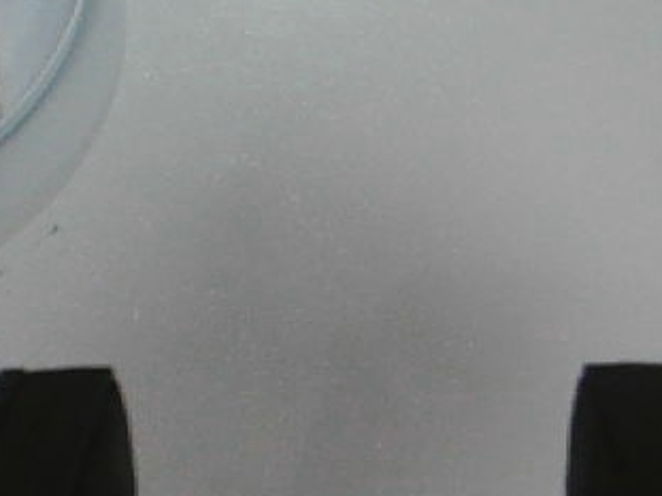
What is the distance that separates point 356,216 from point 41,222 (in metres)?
0.10

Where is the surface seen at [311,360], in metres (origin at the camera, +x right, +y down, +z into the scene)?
(-0.006, 0.034, 0.324)

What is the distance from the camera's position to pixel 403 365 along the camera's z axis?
32.2cm

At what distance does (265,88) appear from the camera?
1.148 feet

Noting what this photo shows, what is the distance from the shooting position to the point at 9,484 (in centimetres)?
9.1

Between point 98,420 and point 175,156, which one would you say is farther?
point 175,156

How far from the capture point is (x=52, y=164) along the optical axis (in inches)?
13.75

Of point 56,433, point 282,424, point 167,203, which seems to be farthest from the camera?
point 167,203

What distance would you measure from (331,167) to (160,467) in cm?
10.7

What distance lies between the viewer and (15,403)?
0.338 feet

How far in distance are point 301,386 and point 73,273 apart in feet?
0.27

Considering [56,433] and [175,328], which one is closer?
[56,433]

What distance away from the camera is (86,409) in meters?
0.10

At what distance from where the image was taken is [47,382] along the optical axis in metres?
0.11

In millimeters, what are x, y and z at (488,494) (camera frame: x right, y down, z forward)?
(45, 71, 310)

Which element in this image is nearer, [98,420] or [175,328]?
[98,420]

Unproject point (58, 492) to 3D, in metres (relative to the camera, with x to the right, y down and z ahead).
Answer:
(-0.023, 0.020, 0.090)

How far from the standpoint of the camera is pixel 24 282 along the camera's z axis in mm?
339

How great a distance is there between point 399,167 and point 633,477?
0.25 m

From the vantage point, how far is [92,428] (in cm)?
9.9

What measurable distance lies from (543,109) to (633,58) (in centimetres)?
3.4

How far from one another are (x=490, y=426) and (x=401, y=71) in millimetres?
118

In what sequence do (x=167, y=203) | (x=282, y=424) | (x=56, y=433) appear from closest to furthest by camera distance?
(x=56, y=433) < (x=282, y=424) < (x=167, y=203)
